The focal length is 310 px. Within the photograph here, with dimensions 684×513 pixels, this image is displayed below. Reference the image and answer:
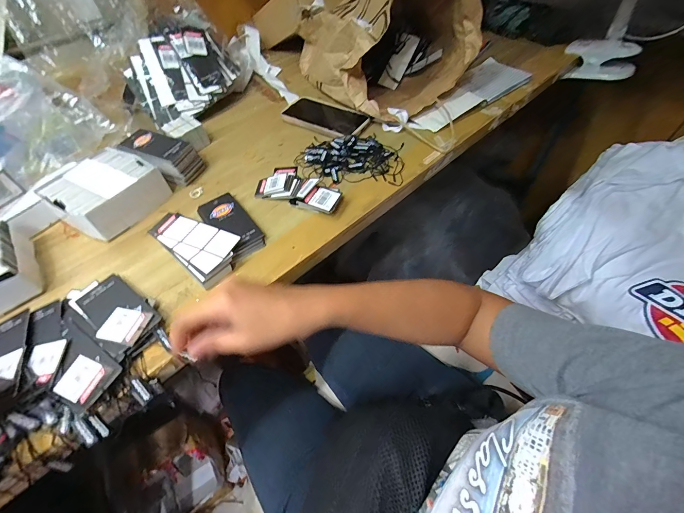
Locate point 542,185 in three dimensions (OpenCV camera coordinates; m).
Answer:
(0.792, -0.283, 1.236)

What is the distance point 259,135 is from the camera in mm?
564

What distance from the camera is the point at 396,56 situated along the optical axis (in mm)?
625

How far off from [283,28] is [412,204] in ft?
1.933

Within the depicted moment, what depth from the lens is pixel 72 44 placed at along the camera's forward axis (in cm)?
52.7

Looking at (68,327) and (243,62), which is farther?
(243,62)

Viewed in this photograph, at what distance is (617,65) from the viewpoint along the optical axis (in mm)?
666

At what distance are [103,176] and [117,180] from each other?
26 millimetres

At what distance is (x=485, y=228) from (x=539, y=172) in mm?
387

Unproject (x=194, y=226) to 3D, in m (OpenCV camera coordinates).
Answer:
(-0.189, -0.038, 0.402)

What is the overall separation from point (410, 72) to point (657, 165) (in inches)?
19.82

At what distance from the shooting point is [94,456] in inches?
27.13

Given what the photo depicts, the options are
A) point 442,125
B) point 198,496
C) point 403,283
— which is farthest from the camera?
point 198,496

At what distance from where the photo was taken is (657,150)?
608mm

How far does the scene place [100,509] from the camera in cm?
64.8

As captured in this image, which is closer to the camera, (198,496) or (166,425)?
(198,496)

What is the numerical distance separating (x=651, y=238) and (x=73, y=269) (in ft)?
3.055

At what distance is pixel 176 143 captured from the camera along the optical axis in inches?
19.02

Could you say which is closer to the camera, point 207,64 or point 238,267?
point 238,267

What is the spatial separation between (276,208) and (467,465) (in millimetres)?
362

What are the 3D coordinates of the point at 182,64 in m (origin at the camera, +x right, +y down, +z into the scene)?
(-0.288, -0.346, 0.562)

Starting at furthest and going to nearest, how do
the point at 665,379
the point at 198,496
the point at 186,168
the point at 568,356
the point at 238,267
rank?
the point at 198,496 > the point at 186,168 > the point at 238,267 > the point at 568,356 > the point at 665,379

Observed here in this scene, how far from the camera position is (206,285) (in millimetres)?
368
